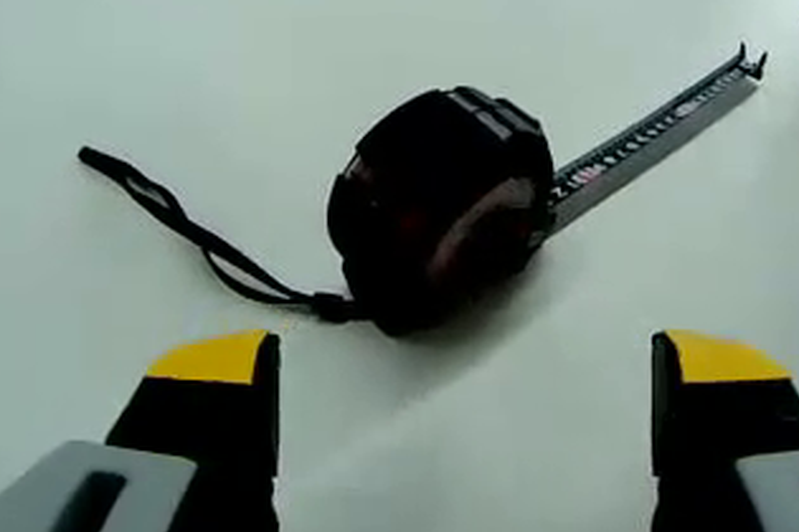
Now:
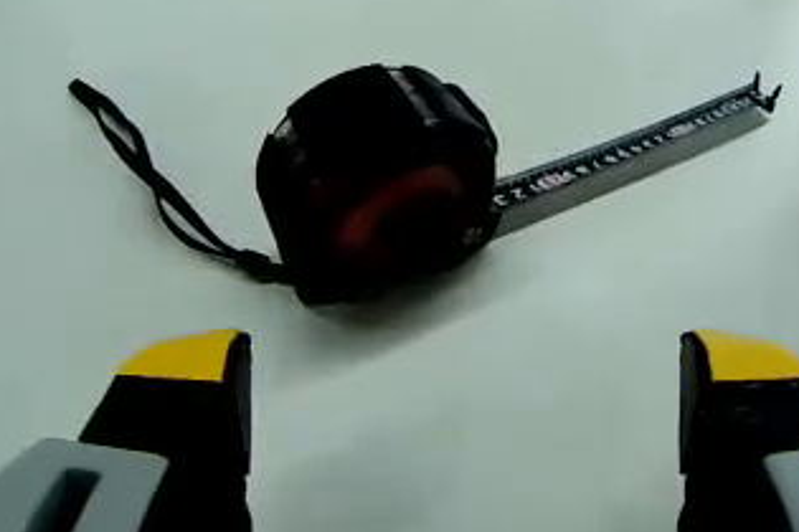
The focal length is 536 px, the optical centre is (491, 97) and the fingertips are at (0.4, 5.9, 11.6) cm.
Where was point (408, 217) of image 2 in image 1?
[485, 233]
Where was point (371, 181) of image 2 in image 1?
[456, 204]
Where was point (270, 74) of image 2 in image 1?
[279, 112]
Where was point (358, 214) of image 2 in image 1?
[446, 239]
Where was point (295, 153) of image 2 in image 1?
[370, 189]
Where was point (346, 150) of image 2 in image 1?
[425, 178]
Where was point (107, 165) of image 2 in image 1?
[142, 228]
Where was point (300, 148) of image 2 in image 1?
[373, 183]
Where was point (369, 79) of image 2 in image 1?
[433, 106]
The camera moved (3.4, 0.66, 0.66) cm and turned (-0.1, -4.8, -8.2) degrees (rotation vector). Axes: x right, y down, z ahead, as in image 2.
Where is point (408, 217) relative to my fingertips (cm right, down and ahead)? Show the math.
Match in image 1: (485, 233)
Lens distortion: small
With the camera's turn undone = (485, 233) rotated by (0.1, 4.8, 8.2) degrees = (510, 233)
Parallax in x = 510 − 408 = 102 px
Pixels from centre = 510 − 491 = 19 px
Depth = (focal length × move right − pixels from centre × move ahead) / parallax = (536 × 3.4 − 19 × 0.66) / 102 = (1822.4 − 12.54) / 102 = 1809.86 / 102 = 17.7 cm
Right of the camera = (x − centre x) × depth / focal length = (408 − 491) × 17.7 / 536 = -2.7 cm
Down from the camera = (y − centre y) × depth / focal length = (217 − 97) × 17.7 / 536 = 4.0 cm
Offset = (right, down, depth) − fingertips = (-2.7, 4.0, 17.7) − (0.4, 5.9, 11.6) = (-3.1, -1.9, 6.1) cm
Would the fingertips close on that exact spot? no
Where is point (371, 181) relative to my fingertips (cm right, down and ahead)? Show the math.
Match in image 1: (456, 204)
Lens distortion: small
With the camera's turn undone = (456, 204) rotated by (0.1, 4.8, 8.2) degrees = (486, 200)
Parallax in x = 486 − 371 = 115 px
Pixels from centre = 486 − 491 = -5 px
Depth = (focal length × move right − pixels from centre × move ahead) / parallax = (536 × 3.4 − (-5) × 0.66) / 115 = (1822.4 − (-3.3)) / 115 = 1825.7 / 115 = 15.9 cm
Right of the camera = (x − centre x) × depth / focal length = (371 − 491) × 15.9 / 536 = -3.6 cm
Down from the camera = (y − centre y) × depth / focal length = (181 − 97) × 15.9 / 536 = 2.5 cm
Offset = (right, down, depth) − fingertips = (-3.6, 2.5, 15.9) − (0.4, 5.9, 11.6) = (-4.0, -3.4, 4.3) cm
Would the fingertips close on that exact spot? no
